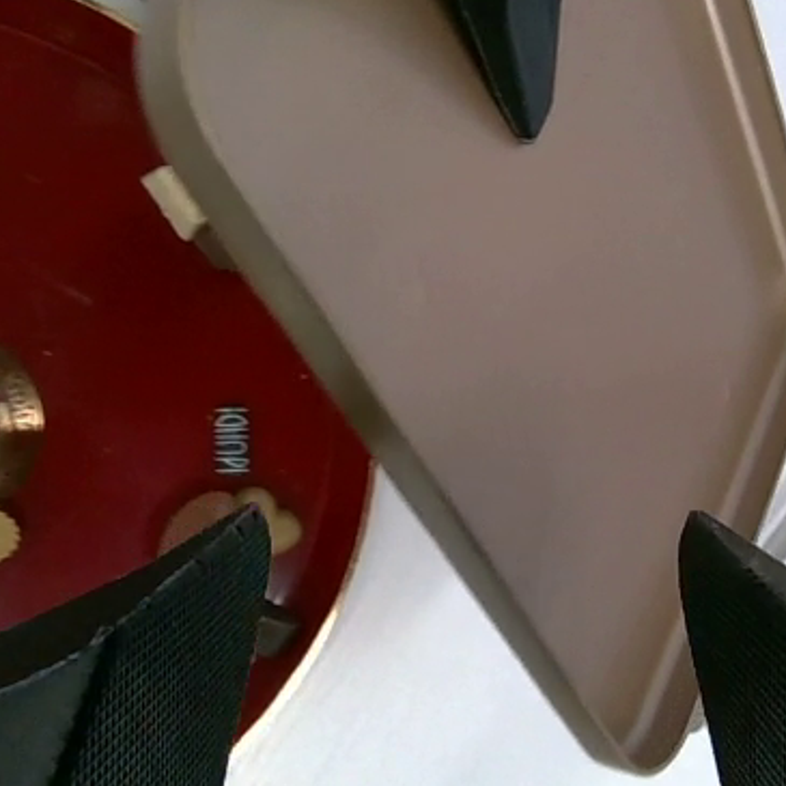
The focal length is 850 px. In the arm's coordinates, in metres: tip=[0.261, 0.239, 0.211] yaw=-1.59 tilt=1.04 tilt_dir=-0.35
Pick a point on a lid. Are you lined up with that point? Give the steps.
Lid: at (560, 328)
Going straight down, the gripper lands at: (470, 525)
Offset right in the picture ≈ 0.028 m
Offset up in the picture ≈ 0.041 m
Picture right, in the arm's axes = (cos(yaw), sin(yaw)) = (cos(-1.59), sin(-1.59)) = (-0.019, -1.000)
Picture up, in the arm's axes = (-sin(yaw), cos(yaw)) = (1.000, -0.019)
Move = offset right · picture right + offset up · picture up = 0.028 · (-0.019, -1.000) + 0.041 · (1.000, -0.019) = (0.040, -0.029) m
Target = tip + move = (0.261, 0.239) + (0.040, -0.029) = (0.301, 0.210) m
Length of the move = √(0.040² + (-0.029)²) = 0.049 m
Lined up (within 0.02 m)? 0.049 ≥ 0.02, so no
